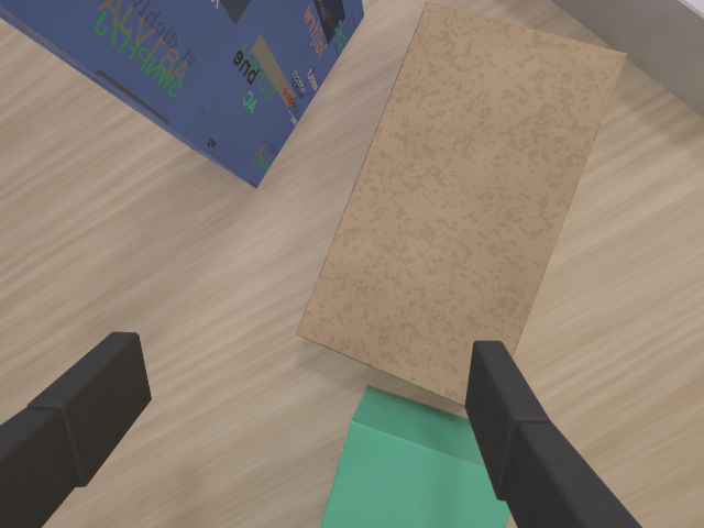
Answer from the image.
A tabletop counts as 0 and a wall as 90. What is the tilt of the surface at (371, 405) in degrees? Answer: 90°
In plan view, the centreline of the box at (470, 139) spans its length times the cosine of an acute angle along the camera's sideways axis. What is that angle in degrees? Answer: 68°
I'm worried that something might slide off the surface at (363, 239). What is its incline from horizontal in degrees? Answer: 0°
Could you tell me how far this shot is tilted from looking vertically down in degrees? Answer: 9°
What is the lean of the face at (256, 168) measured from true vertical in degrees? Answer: 0°
